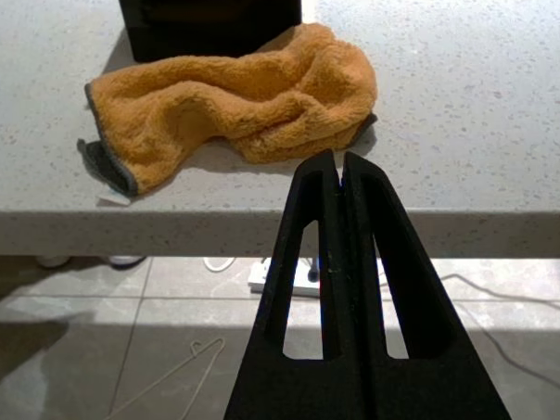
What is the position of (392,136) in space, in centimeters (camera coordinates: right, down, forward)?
(7.1, -4.6, 37.6)

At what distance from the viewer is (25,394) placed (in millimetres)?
1177

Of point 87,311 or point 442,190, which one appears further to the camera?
point 87,311

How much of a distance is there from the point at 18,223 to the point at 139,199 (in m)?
0.07

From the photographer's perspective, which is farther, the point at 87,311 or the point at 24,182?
the point at 87,311

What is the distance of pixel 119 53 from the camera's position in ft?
1.53

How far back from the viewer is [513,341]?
1203 millimetres

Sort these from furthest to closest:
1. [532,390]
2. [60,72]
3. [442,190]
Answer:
[532,390], [60,72], [442,190]

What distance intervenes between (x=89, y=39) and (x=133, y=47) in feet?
0.21

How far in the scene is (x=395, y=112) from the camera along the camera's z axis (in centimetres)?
39.6

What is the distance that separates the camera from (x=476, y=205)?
1.072 feet

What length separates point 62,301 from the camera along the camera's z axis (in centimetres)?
132.5

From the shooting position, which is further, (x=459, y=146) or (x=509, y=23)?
(x=509, y=23)

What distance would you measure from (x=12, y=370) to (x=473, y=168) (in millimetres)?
1135

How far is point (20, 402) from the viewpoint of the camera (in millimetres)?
1166

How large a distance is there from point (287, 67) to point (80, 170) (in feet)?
0.46

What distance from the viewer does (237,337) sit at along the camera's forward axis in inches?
48.67

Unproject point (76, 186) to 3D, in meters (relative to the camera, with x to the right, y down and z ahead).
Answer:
(-0.117, -0.014, 0.349)

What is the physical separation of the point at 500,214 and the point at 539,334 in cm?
100.9

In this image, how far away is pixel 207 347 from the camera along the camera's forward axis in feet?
4.04

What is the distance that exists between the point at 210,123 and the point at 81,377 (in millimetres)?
989

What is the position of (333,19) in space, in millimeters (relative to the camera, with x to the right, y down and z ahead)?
(45, -158, 498)

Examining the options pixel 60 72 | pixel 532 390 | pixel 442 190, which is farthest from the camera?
pixel 532 390
